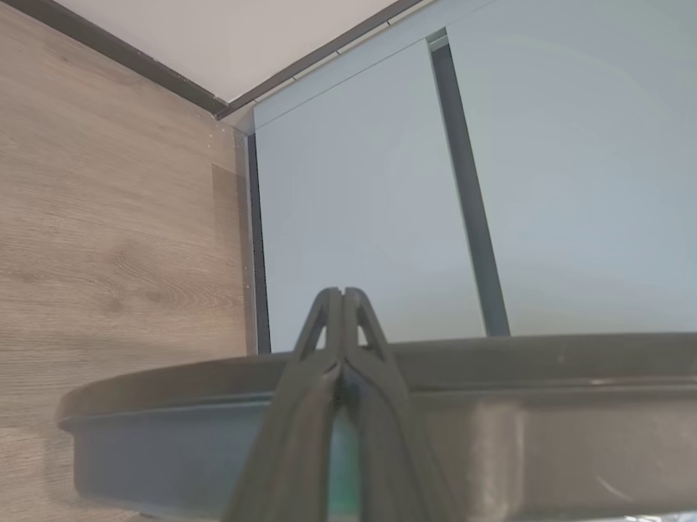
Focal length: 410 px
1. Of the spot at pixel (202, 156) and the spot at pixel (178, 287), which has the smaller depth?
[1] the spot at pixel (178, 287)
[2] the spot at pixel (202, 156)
1
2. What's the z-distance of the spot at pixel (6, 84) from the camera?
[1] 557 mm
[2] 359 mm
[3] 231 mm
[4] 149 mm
1
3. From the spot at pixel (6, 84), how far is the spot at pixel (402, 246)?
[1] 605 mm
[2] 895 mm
1
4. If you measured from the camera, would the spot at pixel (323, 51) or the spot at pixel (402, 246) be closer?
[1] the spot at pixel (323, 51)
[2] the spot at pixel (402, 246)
2
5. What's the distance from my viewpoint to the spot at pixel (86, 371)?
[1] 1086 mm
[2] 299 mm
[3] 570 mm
3
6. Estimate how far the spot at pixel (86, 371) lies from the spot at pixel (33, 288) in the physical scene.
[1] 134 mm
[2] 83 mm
1
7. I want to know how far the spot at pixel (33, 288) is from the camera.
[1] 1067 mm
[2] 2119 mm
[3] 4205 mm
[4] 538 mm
4
